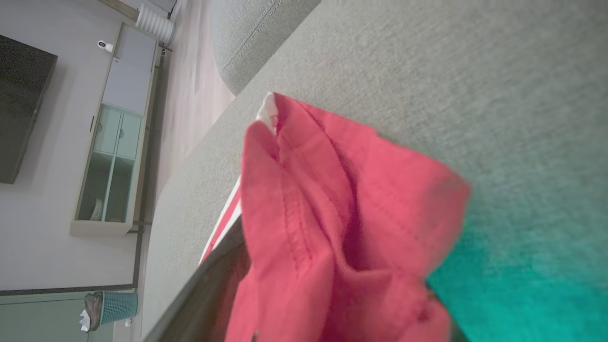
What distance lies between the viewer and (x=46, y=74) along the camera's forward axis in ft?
6.15

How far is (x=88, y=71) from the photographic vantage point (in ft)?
7.17

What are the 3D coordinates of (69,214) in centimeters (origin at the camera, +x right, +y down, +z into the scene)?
(-182.3, 19.2, 174.0)

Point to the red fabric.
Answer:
[332, 213]

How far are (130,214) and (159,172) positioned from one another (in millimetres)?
423

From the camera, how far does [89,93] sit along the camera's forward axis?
2129mm

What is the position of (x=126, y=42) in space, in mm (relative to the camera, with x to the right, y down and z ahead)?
(-1723, -1428, 2182)

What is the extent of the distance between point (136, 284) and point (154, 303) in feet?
6.94

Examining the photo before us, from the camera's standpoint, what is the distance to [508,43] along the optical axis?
0.07m

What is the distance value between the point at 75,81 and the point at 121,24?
2.362 ft

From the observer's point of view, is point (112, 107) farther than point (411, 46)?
Yes

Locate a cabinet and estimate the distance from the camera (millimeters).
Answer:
(113,156), 1827 millimeters

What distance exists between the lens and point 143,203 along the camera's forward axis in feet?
6.81

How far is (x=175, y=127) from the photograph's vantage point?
1.85 meters

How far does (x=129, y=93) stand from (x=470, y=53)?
105.95 inches

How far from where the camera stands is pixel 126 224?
1.72m

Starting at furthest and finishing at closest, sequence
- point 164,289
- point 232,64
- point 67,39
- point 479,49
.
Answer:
point 67,39, point 232,64, point 164,289, point 479,49

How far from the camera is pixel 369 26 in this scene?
0.338 ft

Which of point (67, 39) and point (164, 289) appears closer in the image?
point (164, 289)
